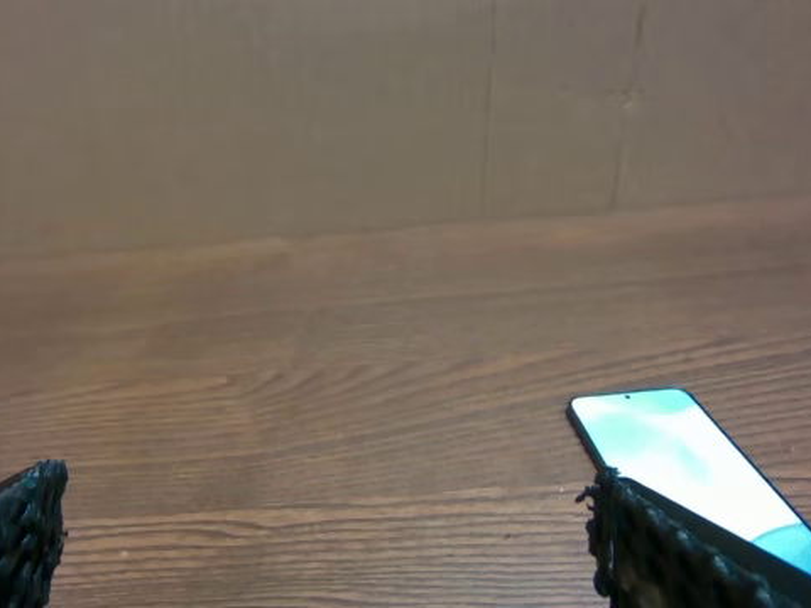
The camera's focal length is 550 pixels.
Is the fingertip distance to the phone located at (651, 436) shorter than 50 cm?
Yes.
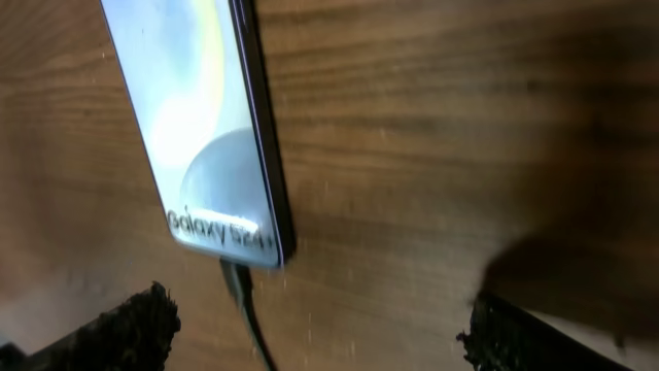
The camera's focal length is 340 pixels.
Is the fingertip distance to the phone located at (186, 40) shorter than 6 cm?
No.
